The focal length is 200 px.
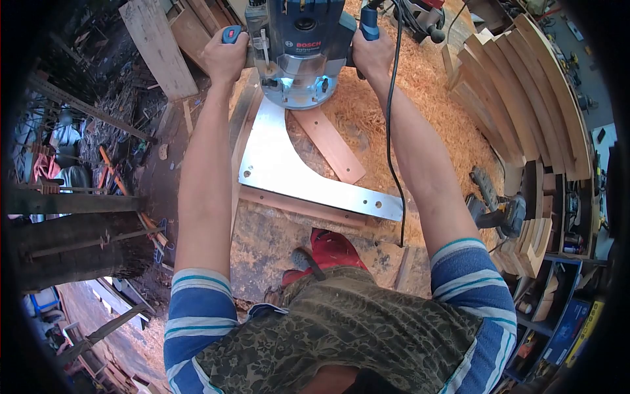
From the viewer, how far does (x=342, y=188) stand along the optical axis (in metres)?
0.410

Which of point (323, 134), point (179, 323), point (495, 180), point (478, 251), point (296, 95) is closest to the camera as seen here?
point (179, 323)

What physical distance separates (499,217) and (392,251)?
1.101 m

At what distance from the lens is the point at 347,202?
0.407 metres

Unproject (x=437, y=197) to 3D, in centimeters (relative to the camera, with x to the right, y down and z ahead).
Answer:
(17.3, 0.6, 24.9)

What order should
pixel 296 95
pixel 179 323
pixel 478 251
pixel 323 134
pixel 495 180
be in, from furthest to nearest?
pixel 495 180
pixel 323 134
pixel 296 95
pixel 478 251
pixel 179 323

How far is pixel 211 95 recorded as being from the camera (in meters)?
0.277

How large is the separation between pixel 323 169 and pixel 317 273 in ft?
1.012

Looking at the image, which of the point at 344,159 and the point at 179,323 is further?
the point at 344,159

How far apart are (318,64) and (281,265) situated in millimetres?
1241

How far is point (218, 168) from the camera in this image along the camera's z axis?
0.269 metres

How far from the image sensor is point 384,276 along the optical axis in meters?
1.367

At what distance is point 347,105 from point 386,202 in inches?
10.19

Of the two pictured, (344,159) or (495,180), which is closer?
(344,159)

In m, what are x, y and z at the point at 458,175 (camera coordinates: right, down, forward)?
(0.421, -0.052, 0.482)

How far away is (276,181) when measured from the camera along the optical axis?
0.398 meters

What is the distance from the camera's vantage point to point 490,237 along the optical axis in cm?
51.1

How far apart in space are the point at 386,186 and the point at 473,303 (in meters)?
0.370

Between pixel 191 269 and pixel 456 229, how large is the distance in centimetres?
32.5

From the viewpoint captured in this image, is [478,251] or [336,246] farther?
[336,246]

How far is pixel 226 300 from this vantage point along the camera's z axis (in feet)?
0.647

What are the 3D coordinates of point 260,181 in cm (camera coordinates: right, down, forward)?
(-11.0, -2.4, 39.4)

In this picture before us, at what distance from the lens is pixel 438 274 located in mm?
202
